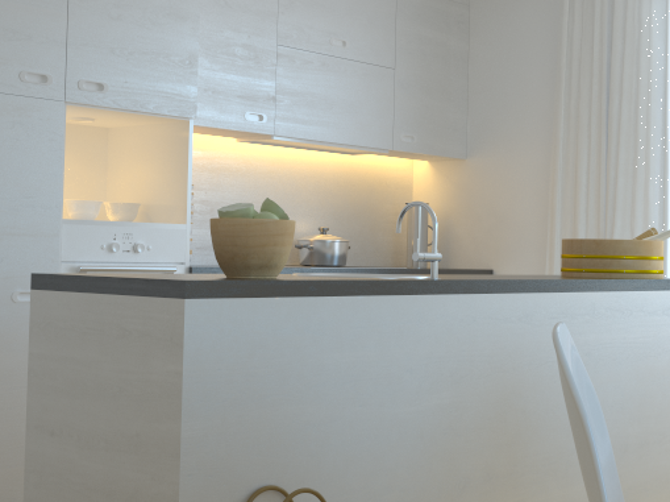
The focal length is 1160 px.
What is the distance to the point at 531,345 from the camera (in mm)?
3413

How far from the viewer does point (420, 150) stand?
20.0 ft

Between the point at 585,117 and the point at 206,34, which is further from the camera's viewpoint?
the point at 585,117

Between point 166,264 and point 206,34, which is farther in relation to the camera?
point 206,34

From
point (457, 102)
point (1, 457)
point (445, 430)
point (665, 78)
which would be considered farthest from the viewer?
point (457, 102)

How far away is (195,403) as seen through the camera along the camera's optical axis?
254 centimetres

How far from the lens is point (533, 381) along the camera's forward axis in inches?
135

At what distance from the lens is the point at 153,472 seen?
258 cm

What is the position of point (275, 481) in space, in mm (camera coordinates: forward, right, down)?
(2710, -132, 526)

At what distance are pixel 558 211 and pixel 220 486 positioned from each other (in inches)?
141

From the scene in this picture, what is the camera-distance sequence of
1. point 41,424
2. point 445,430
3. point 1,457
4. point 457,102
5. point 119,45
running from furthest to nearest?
point 457,102, point 119,45, point 1,457, point 445,430, point 41,424

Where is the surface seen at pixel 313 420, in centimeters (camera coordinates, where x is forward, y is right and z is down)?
(279, -5, 40)

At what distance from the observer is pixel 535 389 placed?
3.43 m

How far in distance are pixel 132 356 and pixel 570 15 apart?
3.85 meters

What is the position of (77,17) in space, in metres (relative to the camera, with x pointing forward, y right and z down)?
(4.41, -0.95, -0.86)

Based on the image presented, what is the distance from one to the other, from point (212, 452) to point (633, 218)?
11.2 feet

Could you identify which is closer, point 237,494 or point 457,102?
point 237,494

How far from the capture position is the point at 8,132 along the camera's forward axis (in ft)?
13.9

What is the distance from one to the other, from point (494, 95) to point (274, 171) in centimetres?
128

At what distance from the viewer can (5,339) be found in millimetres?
4240

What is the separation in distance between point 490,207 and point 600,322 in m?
2.59

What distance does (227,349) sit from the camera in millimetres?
2604

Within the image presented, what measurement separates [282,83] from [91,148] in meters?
0.90
